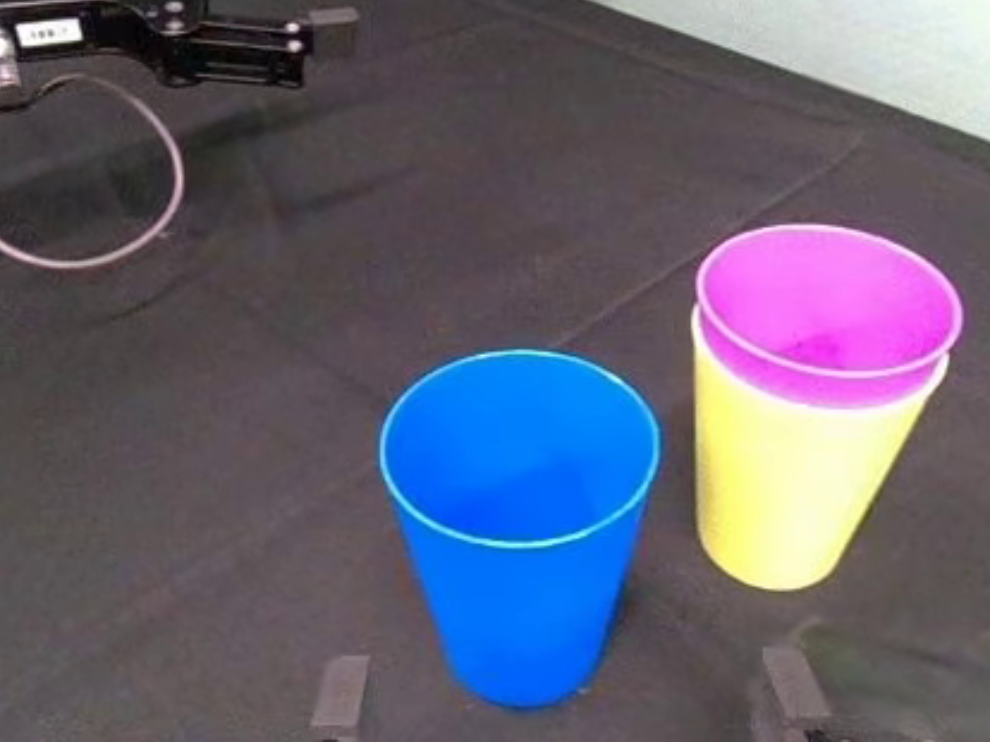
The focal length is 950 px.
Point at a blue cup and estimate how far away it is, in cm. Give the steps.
Position in the image: (520, 455)
Edges: (454, 670), (549, 351)
Span in pixels = √((549 − 454)² + (670 − 351)²) = 333 px
Actual span ≈ 9.0 cm
Distance from the camera = focal length × actual span / span in pixels = 950 × 9.0 / 333 = 25.7 cm
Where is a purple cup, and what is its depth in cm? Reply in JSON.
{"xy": [826, 317], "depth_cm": 26.9}
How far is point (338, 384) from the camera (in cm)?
35.7
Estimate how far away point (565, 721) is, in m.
0.252
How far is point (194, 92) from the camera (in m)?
0.556
